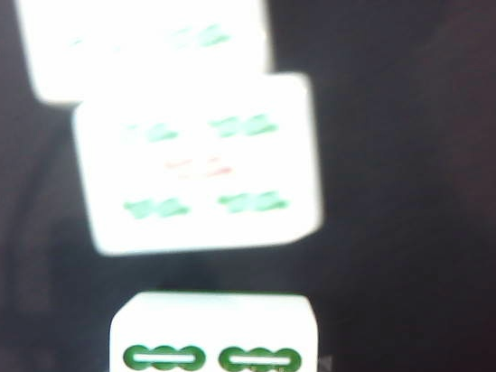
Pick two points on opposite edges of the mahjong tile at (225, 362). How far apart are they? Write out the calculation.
True span ≈ 4.4 cm
Opposite edges: (109, 362), (317, 362)
Span in the image = 317 - 109 = 208 px
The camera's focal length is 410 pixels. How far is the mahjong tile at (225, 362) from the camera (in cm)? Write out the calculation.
Distance = focal length * true span / span in the image = 410 * 4.4 / 208 = 8.7 cm
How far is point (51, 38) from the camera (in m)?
0.081
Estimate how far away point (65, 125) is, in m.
0.104
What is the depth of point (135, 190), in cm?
8.3
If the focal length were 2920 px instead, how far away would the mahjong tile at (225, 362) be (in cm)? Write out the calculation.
Distance = focal length * true span / span in the image = 2920 * 4.4 / 208 = 61.8 cm
